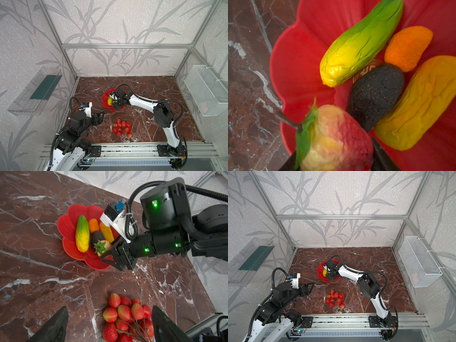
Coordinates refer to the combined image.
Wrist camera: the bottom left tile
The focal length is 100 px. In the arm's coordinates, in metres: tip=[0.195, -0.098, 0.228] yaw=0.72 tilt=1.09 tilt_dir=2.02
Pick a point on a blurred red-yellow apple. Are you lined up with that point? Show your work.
Blurred red-yellow apple: pixel (103, 247)
Going straight down, the gripper lands at: (67, 319)
Offset right in the image ≈ 0.053 m
Offset up in the image ≈ 0.166 m
Image right, in the arm's axes = (cos(yaw), sin(yaw)) = (cos(0.72), sin(0.72)) = (0.752, 0.659)
Image up, in the arm's axes = (-sin(yaw), cos(yaw)) = (-0.659, 0.752)
Move = offset right × image right + offset up × image up = 0.053 × (0.752, 0.659) + 0.166 × (-0.659, 0.752) = (-0.070, 0.160) m
Target = tip + move = (0.195, -0.098) + (-0.070, 0.160) = (0.125, 0.062) m
Distance to move = √((-0.070)² + 0.160²) = 0.175 m
Lined up (within 0.02 m)? 0.175 ≥ 0.02, so no
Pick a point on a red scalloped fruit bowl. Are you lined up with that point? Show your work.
Red scalloped fruit bowl: pixel (67, 227)
Going straight down, the gripper lands at: (67, 319)
Offset right in the image ≈ -0.051 m
Offset up in the image ≈ 0.245 m
Image right, in the arm's axes = (cos(yaw), sin(yaw)) = (cos(0.72), sin(0.72)) = (0.752, 0.659)
Image up, in the arm's axes = (-sin(yaw), cos(yaw)) = (-0.659, 0.752)
Move = offset right × image right + offset up × image up = -0.051 × (0.752, 0.659) + 0.245 × (-0.659, 0.752) = (-0.200, 0.151) m
Target = tip + move = (0.195, -0.098) + (-0.200, 0.151) = (-0.005, 0.053) m
Distance to move = √((-0.200)² + 0.151²) = 0.251 m
Lined up (within 0.02 m)? 0.251 ≥ 0.02, so no
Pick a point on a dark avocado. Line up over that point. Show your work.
Dark avocado: pixel (96, 237)
Going straight down, the gripper lands at: (67, 319)
Offset right in the image ≈ 0.044 m
Offset up in the image ≈ 0.222 m
Image right, in the arm's axes = (cos(yaw), sin(yaw)) = (cos(0.72), sin(0.72)) = (0.752, 0.659)
Image up, in the arm's axes = (-sin(yaw), cos(yaw)) = (-0.659, 0.752)
Move = offset right × image right + offset up × image up = 0.044 × (0.752, 0.659) + 0.222 × (-0.659, 0.752) = (-0.113, 0.196) m
Target = tip + move = (0.195, -0.098) + (-0.113, 0.196) = (0.082, 0.098) m
Distance to move = √((-0.113)² + 0.196²) = 0.226 m
Lined up to begin with (within 0.02 m)? 0.226 ≥ 0.02, so no
